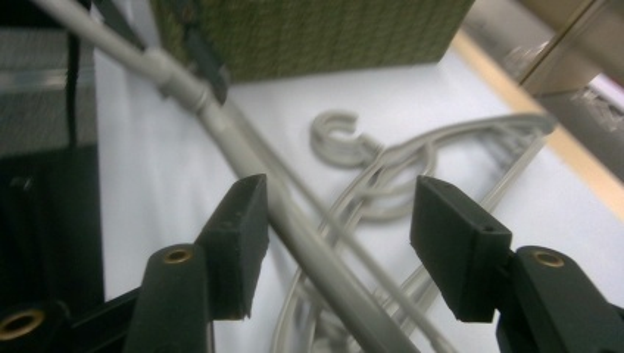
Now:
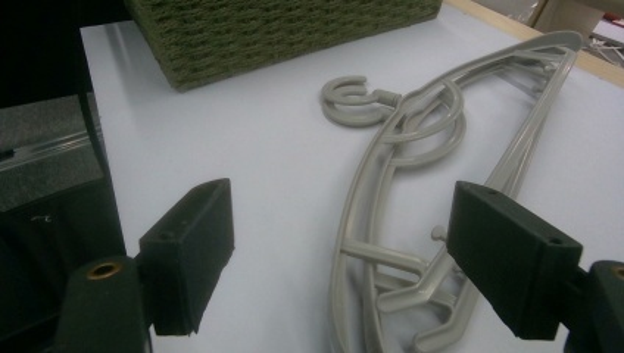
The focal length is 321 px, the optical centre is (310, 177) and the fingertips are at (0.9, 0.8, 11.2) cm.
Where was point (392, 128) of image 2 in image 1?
[368, 177]
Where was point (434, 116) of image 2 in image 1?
[410, 170]
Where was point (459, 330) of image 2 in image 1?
out of view
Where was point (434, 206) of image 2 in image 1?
[387, 260]
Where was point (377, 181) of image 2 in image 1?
[343, 225]
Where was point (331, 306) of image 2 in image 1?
[274, 338]
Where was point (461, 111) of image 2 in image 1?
[433, 172]
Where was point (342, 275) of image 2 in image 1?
[291, 310]
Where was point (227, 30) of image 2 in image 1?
[236, 43]
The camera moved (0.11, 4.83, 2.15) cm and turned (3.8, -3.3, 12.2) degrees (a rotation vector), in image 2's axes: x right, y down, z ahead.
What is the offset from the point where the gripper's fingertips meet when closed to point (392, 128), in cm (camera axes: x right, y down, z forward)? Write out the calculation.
Match in image 1: (368, 177)
Lens distortion: small
Without the rotation = (368, 177) rotated by (-3.8, 3.3, -12.2) degrees = (388, 184)
Shift in y = 184 - 128 = 56 px
Pixels from centre = 184 - 177 = 7 px
Depth = (focal length · move down - pixels from centre · move ahead) / shift = (321 · 4.83 - 7 · 2.15) / 56 = (1550.43 - 15.05) / 56 = 1535.38 / 56 = 27.4 cm
Right of the camera = (x - centre x) · depth / focal length = (392 - 310) · 27.4 / 321 = 7.0 cm
Down from the camera = (y - centre y) · depth / focal length = (128 - 177) · 27.4 / 321 = -4.2 cm
From the fingertips = (right, down, depth) - fingertips = (7.0, -4.2, 27.4) - (0.9, 0.8, 11.2) = (6.1, -5.0, 16.2) cm
If I closed now, would that point be between the fingertips? no
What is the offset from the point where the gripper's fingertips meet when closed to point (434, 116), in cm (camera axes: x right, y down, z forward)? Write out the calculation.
Match in image 1: (410, 170)
Lens distortion: small
Without the rotation = (410, 170) rotated by (-3.8, 3.3, -12.2) degrees = (429, 168)
Shift in y = 168 - 116 = 52 px
Pixels from centre = 168 - 177 = -9 px
Depth = (focal length · move down - pixels from centre · move ahead) / shift = (321 · 4.83 - (-9) · 2.15) / 52 = (1550.43 - (-19.35)) / 52 = 1569.78 / 52 = 30.2 cm
Right of the camera = (x - centre x) · depth / focal length = (434 - 310) · 30.2 / 321 = 11.7 cm
Down from the camera = (y - centre y) · depth / focal length = (116 - 177) · 30.2 / 321 = -5.7 cm
From the fingertips = (right, down, depth) - fingertips = (11.7, -5.7, 30.2) - (0.9, 0.8, 11.2) = (10.8, -6.5, 19.0) cm
If I closed now, would that point be between the fingertips? no
